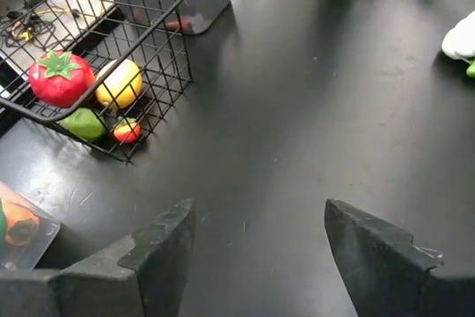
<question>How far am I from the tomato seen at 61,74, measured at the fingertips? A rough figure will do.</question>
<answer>It measures 33 centimetres.</answer>
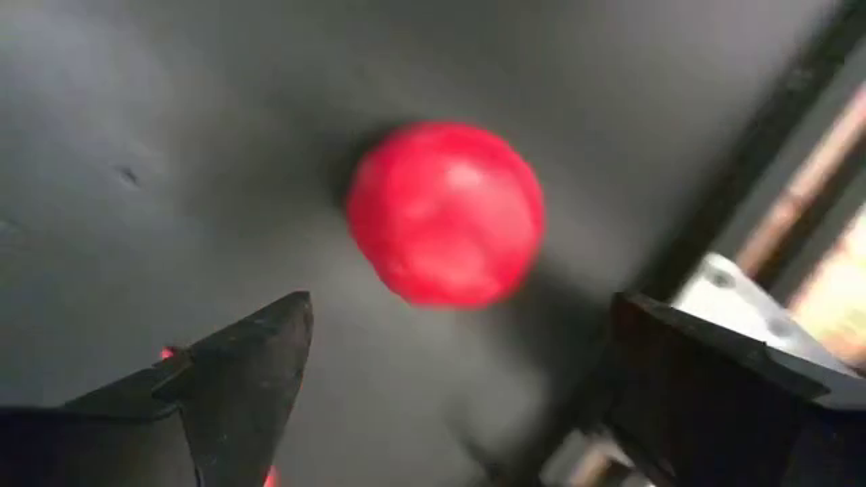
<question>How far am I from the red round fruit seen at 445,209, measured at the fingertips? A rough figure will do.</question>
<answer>It measures 5 centimetres.</answer>
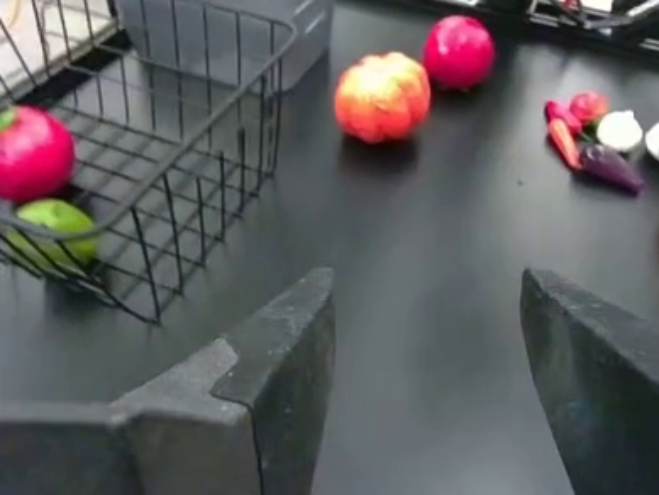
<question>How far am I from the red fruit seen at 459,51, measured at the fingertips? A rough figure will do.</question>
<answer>It measures 45 centimetres.</answer>
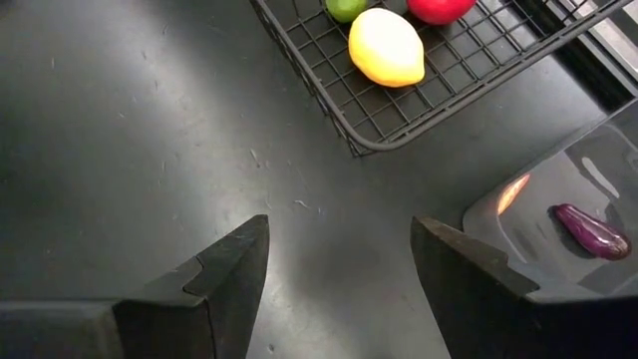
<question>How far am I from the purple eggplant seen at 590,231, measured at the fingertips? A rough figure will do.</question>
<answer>It measures 27 centimetres.</answer>
